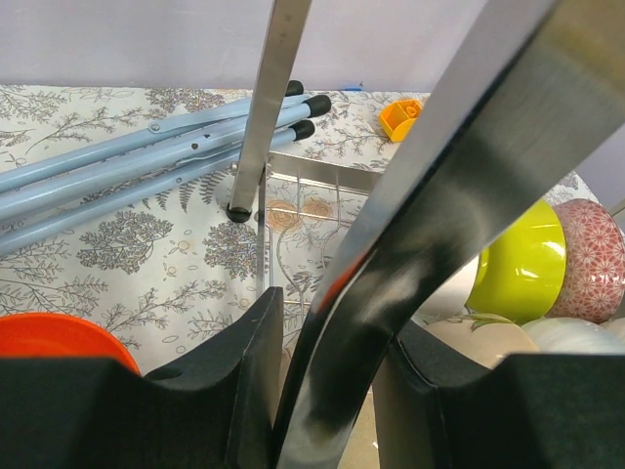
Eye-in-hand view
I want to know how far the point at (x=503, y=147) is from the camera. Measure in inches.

2.2 in

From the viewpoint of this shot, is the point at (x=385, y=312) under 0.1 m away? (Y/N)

Y

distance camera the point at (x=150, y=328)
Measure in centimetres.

31.8 cm

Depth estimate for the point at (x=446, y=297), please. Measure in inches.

11.0 in

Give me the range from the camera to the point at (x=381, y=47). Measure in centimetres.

53.0 cm

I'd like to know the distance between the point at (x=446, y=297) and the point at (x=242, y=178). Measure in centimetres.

17.7 cm

